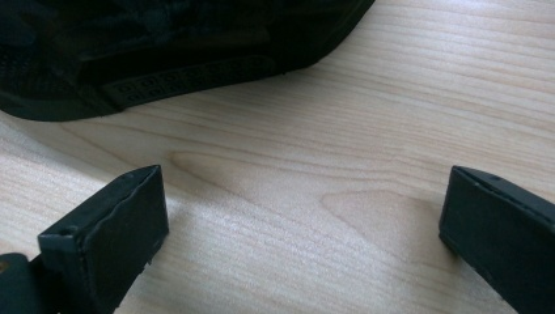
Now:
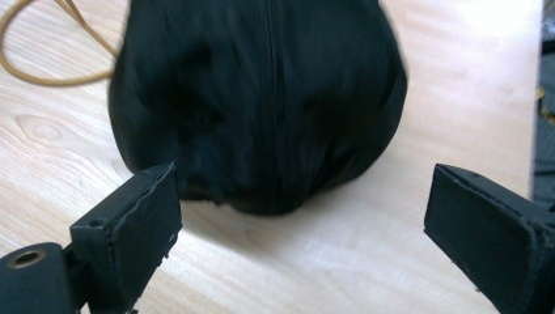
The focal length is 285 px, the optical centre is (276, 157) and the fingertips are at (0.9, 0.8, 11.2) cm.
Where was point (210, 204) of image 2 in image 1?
[101, 119]
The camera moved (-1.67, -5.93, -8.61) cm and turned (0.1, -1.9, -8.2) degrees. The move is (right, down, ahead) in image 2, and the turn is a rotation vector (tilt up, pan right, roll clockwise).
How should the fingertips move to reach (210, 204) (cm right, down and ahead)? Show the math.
Match in image 1: (101, 119)
Lens distortion: small
Corrected for the turn = (101, 119) rotated by (-0.1, 1.9, 8.2) degrees = (121, 97)
Shift in y = 97 - 204 = -107 px
Pixels from centre = 97 - 157 = -60 px
Depth = (focal length × move down - pixels from centre × move ahead) / shift = (285 × (-5.93) - (-60) × (-8.61)) / (-107) = (-1690.05 - 516.6) / (-107) = -2206.65 / (-107) = 20.6 cm
Right of the camera = (x - centre x) × depth / focal length = (210 - 276) × 20.6 / 285 = -4.8 cm
Down from the camera = (y - centre y) × depth / focal length = (204 - 157) × 20.6 / 285 = 3.4 cm
Offset = (right, down, depth) - fingertips = (-4.8, 3.4, 20.6) - (0.9, 0.8, 11.2) = (-5.7, 2.6, 9.4) cm
Is that point where the fingertips would close? no
